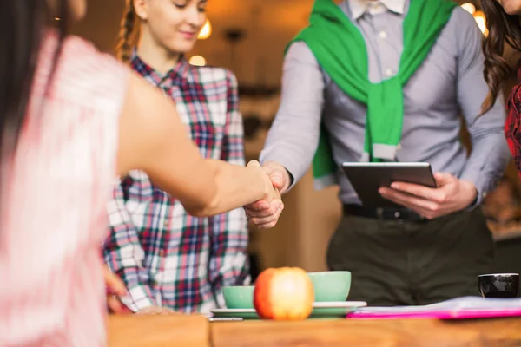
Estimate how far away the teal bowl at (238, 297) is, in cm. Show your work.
Endpoints: (223, 297), (253, 297)
Real size ~ 4.8 cm
Size in pixels = 253 - 223 = 30 px
Focal length ~ 680 px
Depth = focal length * real size / size in pixels = 680 * 4.8 / 30 = 108.8 cm
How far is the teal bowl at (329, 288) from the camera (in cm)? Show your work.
Endpoints: (307, 274), (350, 274)
Real size ~ 7.0 cm
Size in pixels = 350 - 307 = 43 px
Depth = focal length * real size / size in pixels = 680 * 7.0 / 43 = 110.7 cm
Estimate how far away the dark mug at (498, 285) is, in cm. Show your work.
Endpoints: (478, 285), (519, 285)
Real size ~ 6.7 cm
Size in pixels = 519 - 478 = 41 px
Depth = focal length * real size / size in pixels = 680 * 6.7 / 41 = 111.1 cm
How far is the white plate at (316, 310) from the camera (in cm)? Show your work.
Endpoints: (211, 310), (366, 306)
Real size ~ 23.2 cm
Size in pixels = sqrt((366 - 211)**2 + (310 - 306)**2) = 155 px
Depth = focal length * real size / size in pixels = 680 * 23.2 / 155 = 101.8 cm
